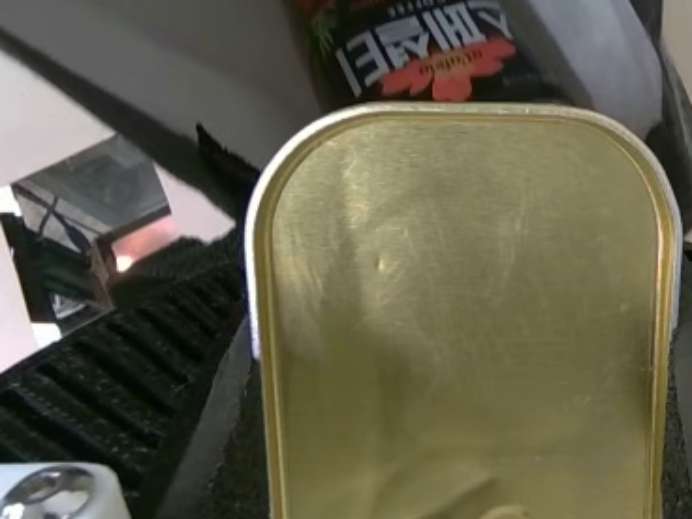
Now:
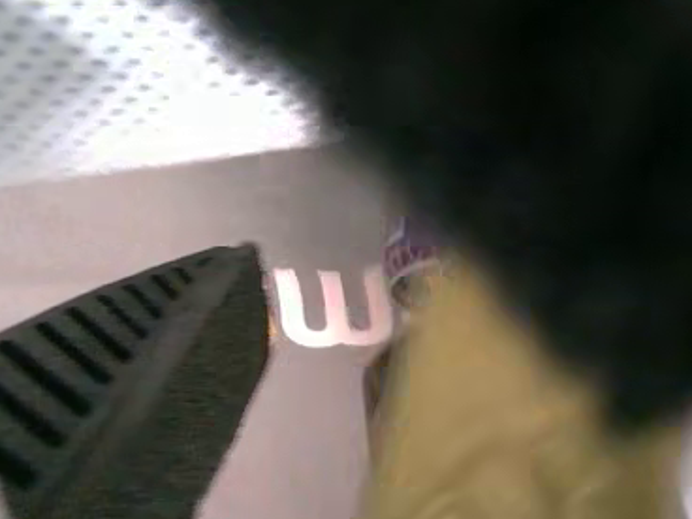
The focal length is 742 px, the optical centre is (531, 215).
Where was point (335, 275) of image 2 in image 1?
out of view
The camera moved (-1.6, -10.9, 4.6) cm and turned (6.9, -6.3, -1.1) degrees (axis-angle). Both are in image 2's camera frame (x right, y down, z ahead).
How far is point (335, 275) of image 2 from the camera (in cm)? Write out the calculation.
In image 1: out of view, so can't triangulate
Depth by eye ≈ 29.7 cm
